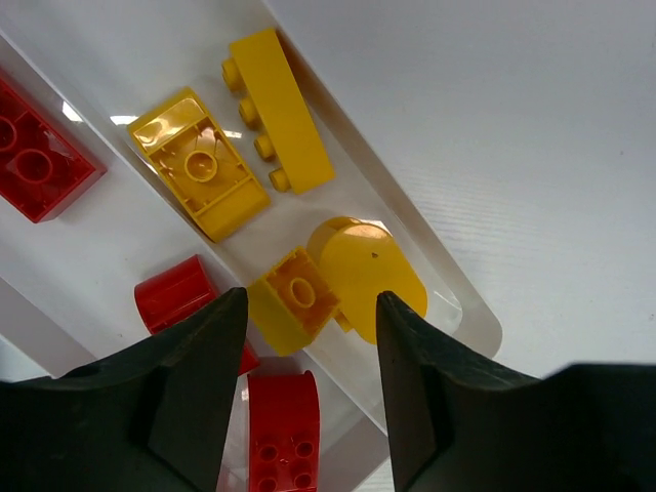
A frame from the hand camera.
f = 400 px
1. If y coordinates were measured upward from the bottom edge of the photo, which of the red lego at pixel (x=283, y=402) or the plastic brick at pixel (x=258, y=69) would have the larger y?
the plastic brick
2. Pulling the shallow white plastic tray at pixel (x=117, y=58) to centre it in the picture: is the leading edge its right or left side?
right
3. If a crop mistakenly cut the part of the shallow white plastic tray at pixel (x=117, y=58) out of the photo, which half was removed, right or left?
left
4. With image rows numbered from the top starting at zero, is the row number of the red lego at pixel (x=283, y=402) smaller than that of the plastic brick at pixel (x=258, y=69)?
no
